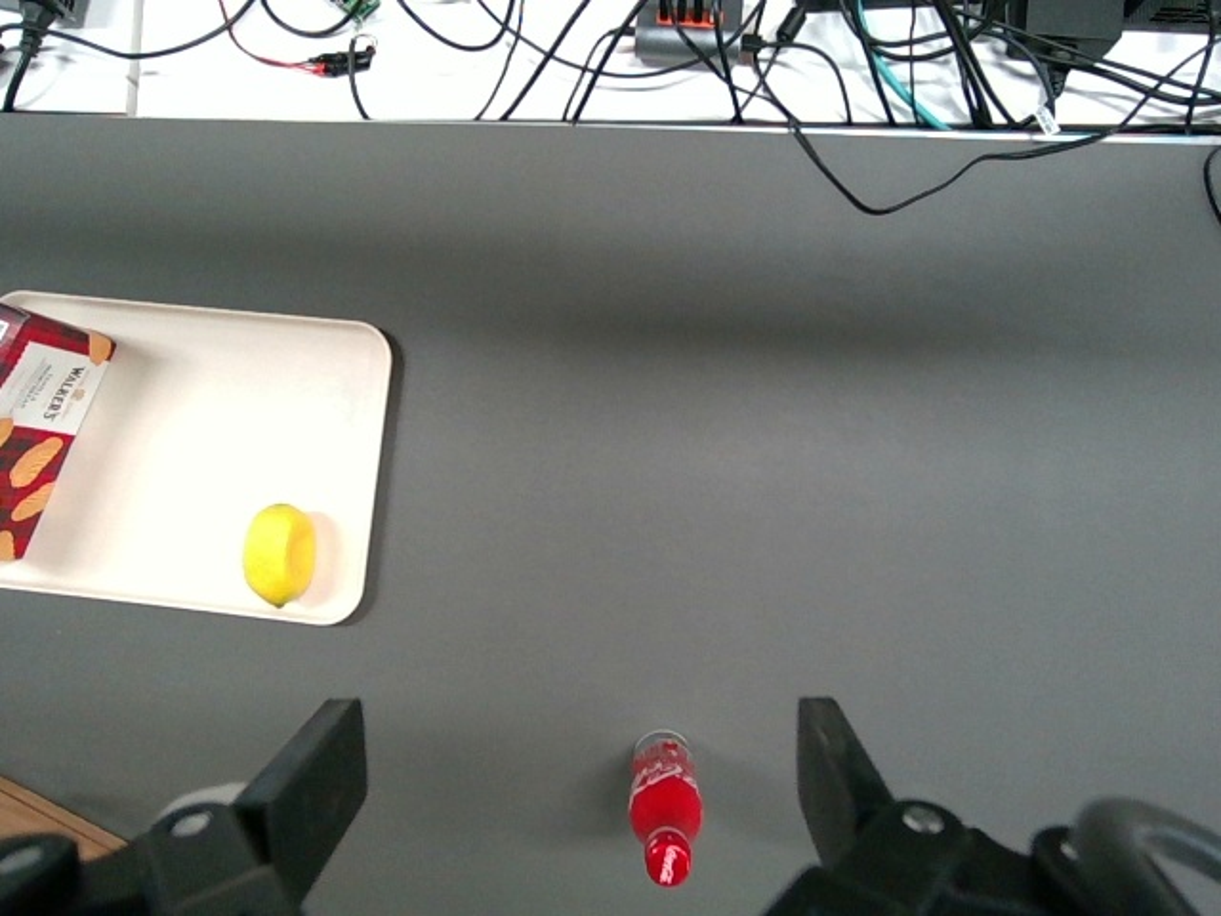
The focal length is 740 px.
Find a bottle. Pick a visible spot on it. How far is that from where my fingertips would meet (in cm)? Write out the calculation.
Where the fingertips would meet: pixel (573, 711), depth ≈ 15.5 cm
Bottle: pixel (662, 806), depth ≈ 48.4 cm
Ahead = object depth - fingertip depth = 48.4 - 15.5 = 32.9 cm
Right of the fingertips ≈ 3.9 cm
Down from the fingertips ≈ 17.6 cm
Distance = sqrt(ahead^2 + right^2 + down^2) = sqrt(32.9^2 + 3.9^2 + 17.6^2) = 37.5 cm
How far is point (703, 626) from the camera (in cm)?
63.5
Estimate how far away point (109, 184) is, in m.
0.687
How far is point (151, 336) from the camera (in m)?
0.670
